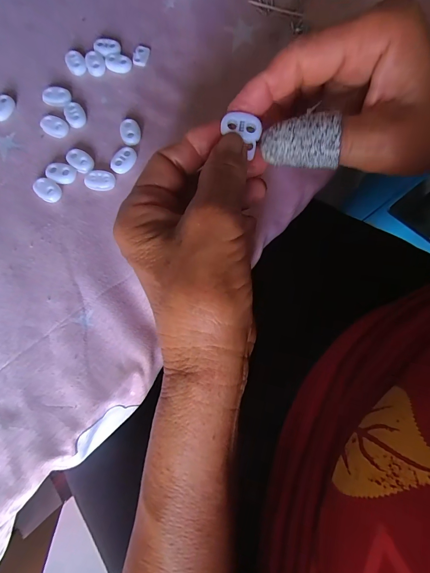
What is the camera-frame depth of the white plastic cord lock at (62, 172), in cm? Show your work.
Opposite edges: (44, 173), (76, 173)
Physical span across the view ≈ 2.4 cm
Span in pixels = 76 − 44 = 32 px
Focal length ≈ 310 px
Depth = focal length × physical span ÷ span in pixels = 310 × 2.4 ÷ 32 = 23.2 cm
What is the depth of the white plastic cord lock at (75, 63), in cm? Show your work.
Opposite edges: (75, 50), (75, 75)
Physical span across the view ≈ 2.1 cm
Span in pixels = 75 − 50 = 25 px
Depth = focal length × physical span ÷ span in pixels = 310 × 2.1 ÷ 25 = 26.0 cm
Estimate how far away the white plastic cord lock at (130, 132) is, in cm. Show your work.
Opposite edges: (130, 118), (130, 146)
Physical span across the view ≈ 2.2 cm
Span in pixels = 146 − 118 = 28 px
Depth = focal length × physical span ÷ span in pixels = 310 × 2.2 ÷ 28 = 24.4 cm
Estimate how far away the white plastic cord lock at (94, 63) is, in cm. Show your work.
Opposite edges: (95, 51), (95, 77)
Physical span across the view ≈ 2.2 cm
Span in pixels = 77 − 51 = 26 px
Depth = focal length × physical span ÷ span in pixels = 310 × 2.2 ÷ 26 = 26.2 cm
